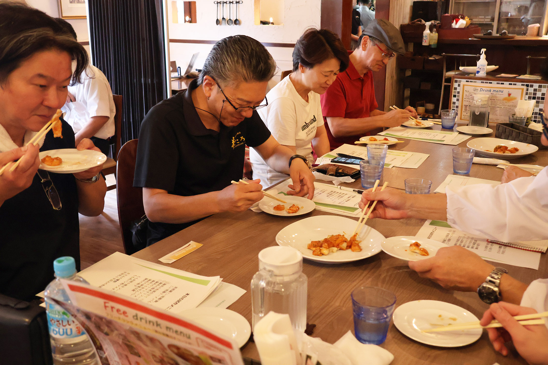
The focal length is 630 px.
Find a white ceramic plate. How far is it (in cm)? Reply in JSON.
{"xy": [325, 230], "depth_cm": 150.9}
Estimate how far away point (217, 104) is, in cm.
168.5
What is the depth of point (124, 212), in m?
1.788
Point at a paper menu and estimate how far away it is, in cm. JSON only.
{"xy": [151, 281], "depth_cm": 125.5}
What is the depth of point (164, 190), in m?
1.645
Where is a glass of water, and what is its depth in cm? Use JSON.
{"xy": [372, 313], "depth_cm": 107.3}
